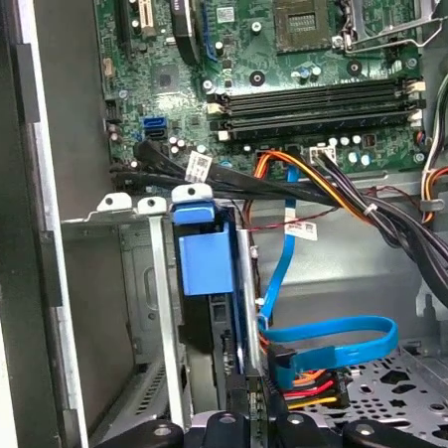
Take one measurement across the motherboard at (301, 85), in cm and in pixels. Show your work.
Physical size ~ 24.0 cm
Edges: (103, 85), (421, 85)
Size in pixels = 421 - 103 = 318 px
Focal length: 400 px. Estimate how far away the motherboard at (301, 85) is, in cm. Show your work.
Distance = focal length * physical size / size in pixels = 400 * 24.0 / 318 = 30.2 cm
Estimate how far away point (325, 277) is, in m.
0.329
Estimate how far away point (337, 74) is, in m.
0.303
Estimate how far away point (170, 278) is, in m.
0.182
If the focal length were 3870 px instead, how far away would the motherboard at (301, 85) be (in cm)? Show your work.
Distance = focal length * physical size / size in pixels = 3870 * 24.0 / 318 = 292.1 cm
